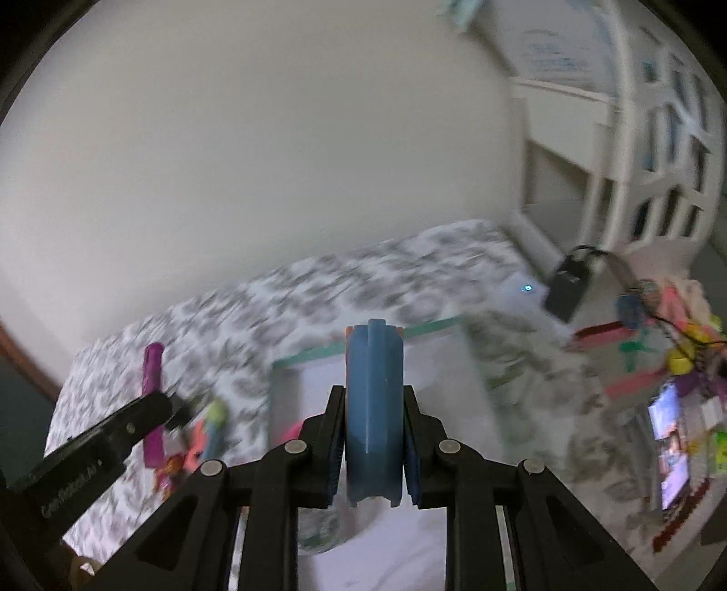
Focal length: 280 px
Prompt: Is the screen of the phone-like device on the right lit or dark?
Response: The screen is lit.

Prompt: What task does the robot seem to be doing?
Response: It seems to be moving a blue object into or out of a white tray-like container.

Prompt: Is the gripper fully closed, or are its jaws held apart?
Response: Held apart by an object

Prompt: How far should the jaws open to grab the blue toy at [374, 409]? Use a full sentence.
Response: The span of the blue toy at [374, 409] from edge to edge is 0.8 inches.

